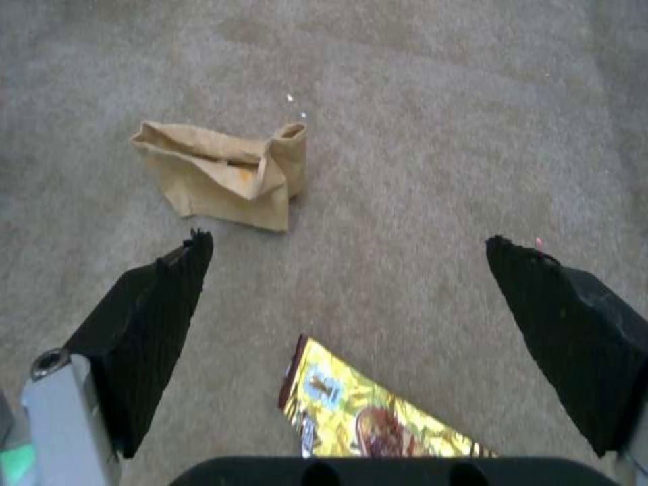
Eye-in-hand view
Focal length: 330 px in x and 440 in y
Estimate the camera's range to the gold candy wrapper at 365,411. Use m.
=> 0.267
i need the depth for the crumpled brown paper bag at 223,171
Use m.
=> 0.310
Need depth of point 616,208 from the camera. Use m.
=> 0.376
How far does the camera sit from point 395,128? Use m.
=> 0.432
Point 399,211 nearer to the lens than point 595,54?
=> yes
Camera distance of point 243,274? Use m.
=> 0.339
The crumpled brown paper bag at 223,171 is how far from the gold candy wrapper at 365,411? Use m.
=> 0.205
Give me the range from the camera to point 349,225. Use m.
=> 0.365
